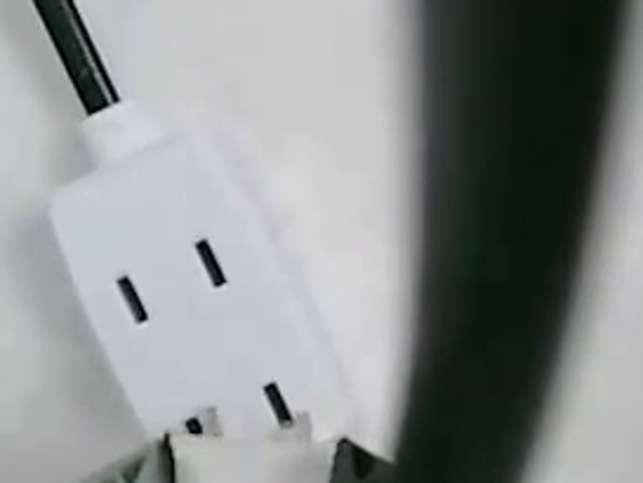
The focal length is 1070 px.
What is the depth value of the spot at pixel (24, 71)? Answer in centimetres. Answer in a sentence.

The distance from the camera to the spot at pixel (24, 71) comes out to 14.1 cm.

Estimate the true distance between the spot at pixel (3, 53) and the spot at pixel (272, 335). Answer in centimetres. Use a full sentence.

The straight-line distance between the spot at pixel (3, 53) and the spot at pixel (272, 335) is 5.2 cm.

depth from camera for the spot at pixel (634, 415)
Answer in centimetres. Use a full sentence.

The camera sees the spot at pixel (634, 415) at a depth of 15.1 cm.

Can you tell how far the spot at pixel (133, 45) is from the camera? Answer in centimetres. Use a full sentence.

The spot at pixel (133, 45) has a depth from the camera of 14.3 cm.

the spot at pixel (3, 53) further than 20 cm from cam

No

Please estimate how far the spot at pixel (191, 347) lies from the spot at pixel (24, 71). Answer in centimetres. Use a full sentence.

The vector from the spot at pixel (191, 347) to the spot at pixel (24, 71) has a length of 4.3 cm.

